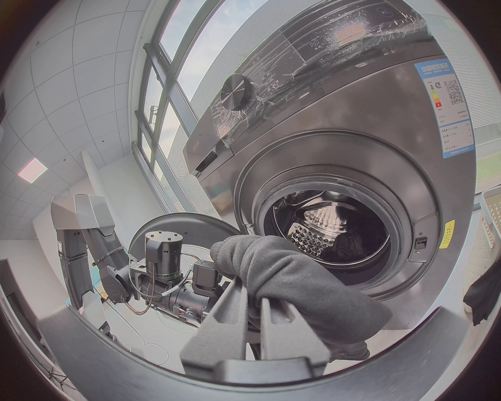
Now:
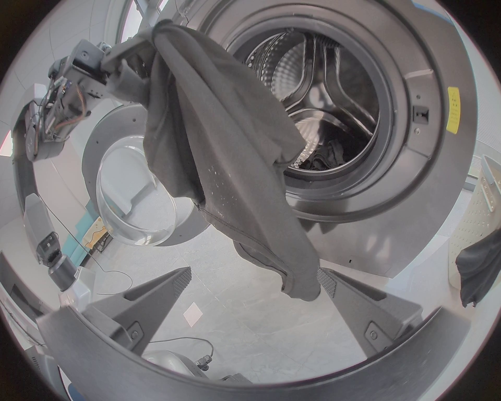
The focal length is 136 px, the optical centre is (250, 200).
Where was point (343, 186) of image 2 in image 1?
[365, 284]
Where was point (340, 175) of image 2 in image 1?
[363, 269]
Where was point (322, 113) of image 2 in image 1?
[340, 201]
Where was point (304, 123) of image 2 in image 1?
[324, 209]
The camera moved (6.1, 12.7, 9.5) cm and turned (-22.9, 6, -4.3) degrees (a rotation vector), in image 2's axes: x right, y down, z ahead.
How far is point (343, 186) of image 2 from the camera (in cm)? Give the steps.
In image 1: (365, 284)
Lens distortion: too large to triangulate
Estimated depth ~ 20.5 cm
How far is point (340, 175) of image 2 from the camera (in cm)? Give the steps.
In image 1: (363, 269)
Lens distortion: too large to triangulate
Estimated depth ~ 24.6 cm
